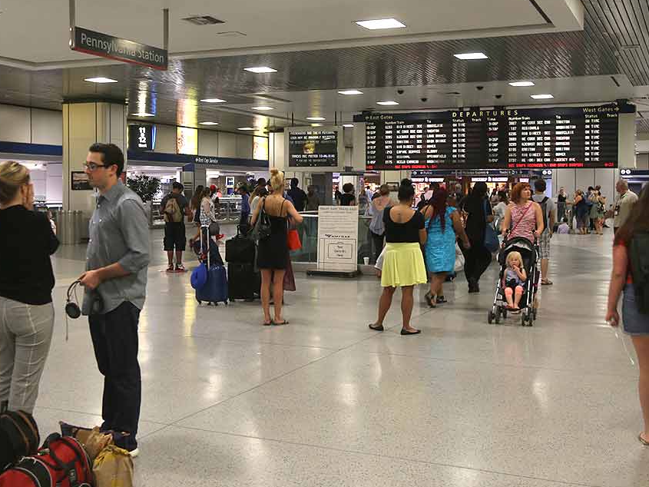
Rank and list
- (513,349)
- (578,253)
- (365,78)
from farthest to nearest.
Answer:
1. (578,253)
2. (365,78)
3. (513,349)

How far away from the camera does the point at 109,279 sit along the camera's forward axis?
4.51 m

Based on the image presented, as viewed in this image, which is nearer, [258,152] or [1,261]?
[1,261]

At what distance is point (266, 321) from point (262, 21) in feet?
13.9

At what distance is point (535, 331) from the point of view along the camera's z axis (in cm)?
897

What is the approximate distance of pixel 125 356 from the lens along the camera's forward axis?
181 inches

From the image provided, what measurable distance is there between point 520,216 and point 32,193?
6.41 meters

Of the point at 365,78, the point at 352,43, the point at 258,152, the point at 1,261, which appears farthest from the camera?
the point at 258,152

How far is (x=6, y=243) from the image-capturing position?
4262 mm

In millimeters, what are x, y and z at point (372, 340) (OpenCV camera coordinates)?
(469, 957, 8307)

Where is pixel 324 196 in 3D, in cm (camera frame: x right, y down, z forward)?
(0, -145, 2586)

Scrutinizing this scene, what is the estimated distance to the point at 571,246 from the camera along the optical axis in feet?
72.4

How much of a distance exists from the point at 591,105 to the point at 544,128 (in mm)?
1438

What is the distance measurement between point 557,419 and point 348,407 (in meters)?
1.38

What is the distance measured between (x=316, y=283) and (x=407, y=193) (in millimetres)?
5131

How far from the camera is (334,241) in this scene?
14378 millimetres

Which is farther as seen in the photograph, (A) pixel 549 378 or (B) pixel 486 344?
(B) pixel 486 344

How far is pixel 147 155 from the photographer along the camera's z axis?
29.2m

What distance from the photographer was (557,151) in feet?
60.9

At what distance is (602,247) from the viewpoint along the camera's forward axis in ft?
71.9

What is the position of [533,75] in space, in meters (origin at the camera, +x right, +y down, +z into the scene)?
(3.85, -3.09, 15.57)

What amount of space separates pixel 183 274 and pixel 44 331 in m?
10.6

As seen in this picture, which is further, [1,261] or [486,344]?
[486,344]
